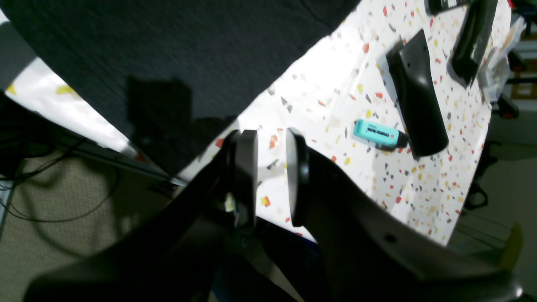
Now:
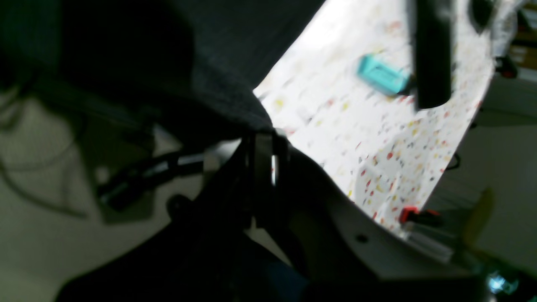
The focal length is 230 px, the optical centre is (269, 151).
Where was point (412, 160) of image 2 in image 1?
[423, 202]
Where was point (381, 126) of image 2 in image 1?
[386, 174]
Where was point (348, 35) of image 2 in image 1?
[342, 108]
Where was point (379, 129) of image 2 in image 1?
[384, 176]
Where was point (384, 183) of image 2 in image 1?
hidden
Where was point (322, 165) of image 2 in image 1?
hidden
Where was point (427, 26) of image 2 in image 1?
[408, 91]
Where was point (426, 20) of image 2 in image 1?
[406, 87]
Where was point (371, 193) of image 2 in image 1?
hidden
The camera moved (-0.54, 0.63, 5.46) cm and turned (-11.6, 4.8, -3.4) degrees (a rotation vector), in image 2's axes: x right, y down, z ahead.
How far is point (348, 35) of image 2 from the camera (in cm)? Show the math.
Match in image 1: (342, 108)
Lens distortion: small
Corrected for the turn = (342, 108) rotated by (11.6, -4.8, 3.4) degrees = (329, 63)
Shift in y = 63 - 35 = 28 px
Pixels from centre = 63 - 151 = -88 px
Depth = (focal length · move down - pixels from centre · move ahead) / shift = (230 · 0.63 - (-88) · 5.46) / 28 = (144.9 - (-480.48)) / 28 = 625.38 / 28 = 22.3 cm
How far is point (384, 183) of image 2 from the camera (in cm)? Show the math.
Match in image 1: hidden, so can't triangulate
Depth ≈ 35.7 cm
